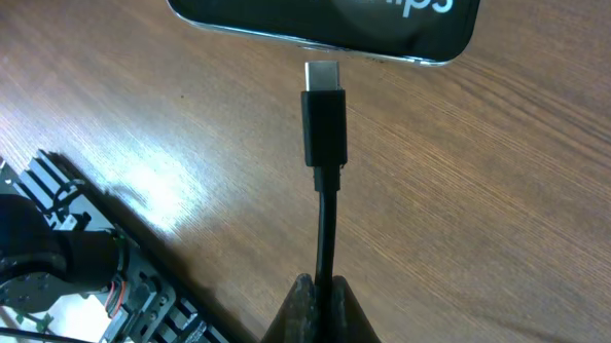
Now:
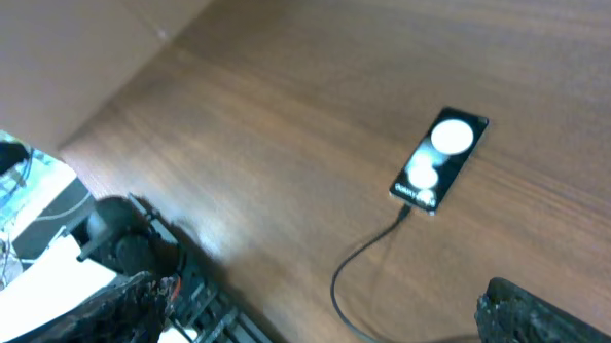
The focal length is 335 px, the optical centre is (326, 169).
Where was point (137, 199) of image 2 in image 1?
[52, 159]
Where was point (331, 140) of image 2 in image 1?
hidden
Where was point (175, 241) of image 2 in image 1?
[109, 227]
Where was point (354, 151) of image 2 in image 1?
[351, 89]
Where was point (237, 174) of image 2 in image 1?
[185, 121]
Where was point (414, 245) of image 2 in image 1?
[440, 238]
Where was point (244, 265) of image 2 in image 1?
[209, 254]
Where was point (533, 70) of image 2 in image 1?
out of view
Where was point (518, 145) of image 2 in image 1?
[604, 86]
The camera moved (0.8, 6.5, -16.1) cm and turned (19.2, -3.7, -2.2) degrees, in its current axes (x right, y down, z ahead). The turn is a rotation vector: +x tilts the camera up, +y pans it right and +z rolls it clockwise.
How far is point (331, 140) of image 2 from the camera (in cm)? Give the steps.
Match in image 1: hidden, so can't triangulate
Estimated depth: about 54.7 cm
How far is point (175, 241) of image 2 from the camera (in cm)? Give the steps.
Match in image 1: (109, 227)
Lens distortion: small
Corrected for the turn = (109, 227) rotated by (-19.2, 3.7, 2.2) degrees = (111, 340)
Parallax in y = 340 - 241 = 99 px
Pixels from centre = 340 - 169 = 171 px
Depth = (focal length * move down - pixels from centre * move ahead) / parallax = (335 * 6.5 - 171 * (-16.1)) / 99 = (2177.5 - (-2753.1)) / 99 = 4930.6 / 99 = 49.8 cm
